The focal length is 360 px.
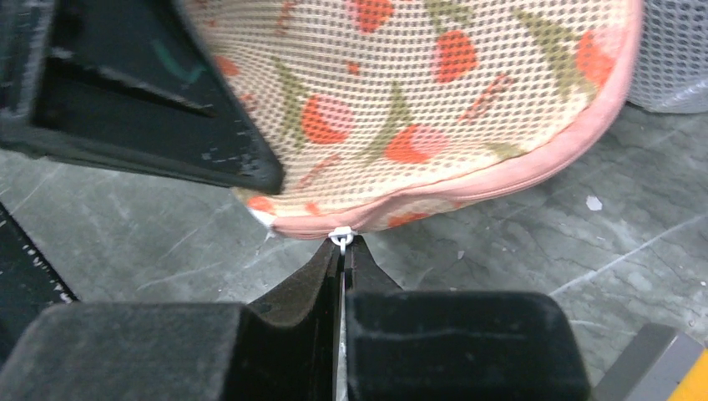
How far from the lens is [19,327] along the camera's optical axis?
211 mm

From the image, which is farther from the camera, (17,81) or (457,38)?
(457,38)

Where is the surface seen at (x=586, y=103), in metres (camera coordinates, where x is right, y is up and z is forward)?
(0.074, 0.031, 0.117)

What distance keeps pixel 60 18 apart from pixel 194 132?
0.044 metres

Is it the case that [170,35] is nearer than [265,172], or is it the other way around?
[170,35]

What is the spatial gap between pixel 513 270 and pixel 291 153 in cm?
11.8

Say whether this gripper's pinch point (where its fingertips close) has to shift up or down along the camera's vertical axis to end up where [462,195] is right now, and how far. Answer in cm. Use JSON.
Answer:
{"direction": "up", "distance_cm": 2.0}

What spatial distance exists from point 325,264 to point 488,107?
0.081 metres

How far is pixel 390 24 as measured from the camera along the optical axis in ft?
0.494

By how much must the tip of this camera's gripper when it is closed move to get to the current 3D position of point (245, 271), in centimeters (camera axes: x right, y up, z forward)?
(-5.7, -2.1, 4.7)

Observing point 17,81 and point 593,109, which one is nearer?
point 17,81

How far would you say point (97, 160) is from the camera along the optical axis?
107 mm

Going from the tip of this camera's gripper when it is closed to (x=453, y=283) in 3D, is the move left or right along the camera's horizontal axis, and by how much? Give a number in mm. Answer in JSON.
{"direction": "right", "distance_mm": 52}

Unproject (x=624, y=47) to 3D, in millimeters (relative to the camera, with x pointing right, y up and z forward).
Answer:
(86, 49, 117)

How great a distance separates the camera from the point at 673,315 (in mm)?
160

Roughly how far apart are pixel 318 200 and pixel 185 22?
0.074 metres

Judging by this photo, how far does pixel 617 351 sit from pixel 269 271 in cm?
17.0

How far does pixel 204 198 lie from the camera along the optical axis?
0.210 m

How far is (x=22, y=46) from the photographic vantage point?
0.286 ft

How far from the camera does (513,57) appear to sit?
0.427 ft

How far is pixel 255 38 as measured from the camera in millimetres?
158

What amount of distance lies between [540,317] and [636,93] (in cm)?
18.5

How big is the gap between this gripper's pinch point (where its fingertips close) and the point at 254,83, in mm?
80

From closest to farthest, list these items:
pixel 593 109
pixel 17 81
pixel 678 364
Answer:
1. pixel 17 81
2. pixel 593 109
3. pixel 678 364

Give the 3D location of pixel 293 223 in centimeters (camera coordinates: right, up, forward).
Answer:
(-2.5, -0.9, 13.6)

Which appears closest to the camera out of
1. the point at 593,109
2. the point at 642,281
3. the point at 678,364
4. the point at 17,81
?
the point at 17,81

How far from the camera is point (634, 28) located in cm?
11.8
